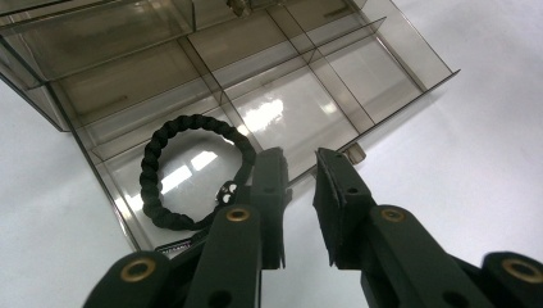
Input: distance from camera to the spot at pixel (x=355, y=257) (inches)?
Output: 3.0
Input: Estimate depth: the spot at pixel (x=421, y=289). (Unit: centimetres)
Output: 4.7
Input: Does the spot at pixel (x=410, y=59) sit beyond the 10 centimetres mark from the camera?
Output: yes
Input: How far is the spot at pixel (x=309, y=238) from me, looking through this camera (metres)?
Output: 0.158
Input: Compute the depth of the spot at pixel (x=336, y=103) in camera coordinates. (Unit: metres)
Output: 0.196
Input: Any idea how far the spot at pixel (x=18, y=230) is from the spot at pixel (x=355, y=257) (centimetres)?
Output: 15.2
